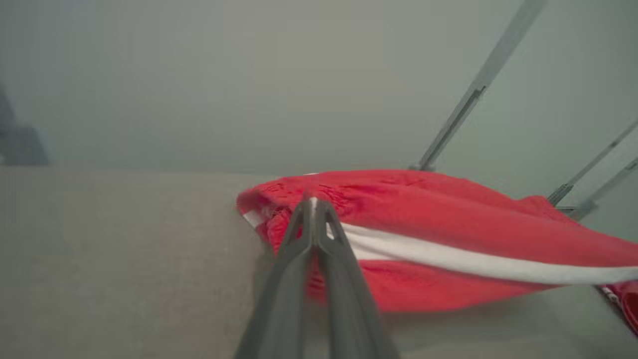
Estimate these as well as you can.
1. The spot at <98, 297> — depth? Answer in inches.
I'd estimate 7.9 inches.
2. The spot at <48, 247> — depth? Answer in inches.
I'd estimate 8.7 inches.
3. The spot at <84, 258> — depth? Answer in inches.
I'd estimate 8.8 inches.
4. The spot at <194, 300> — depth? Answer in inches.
I'd estimate 8.6 inches.
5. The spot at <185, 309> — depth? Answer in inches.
I'd estimate 8.3 inches.
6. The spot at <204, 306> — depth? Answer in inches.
I'd estimate 8.5 inches.
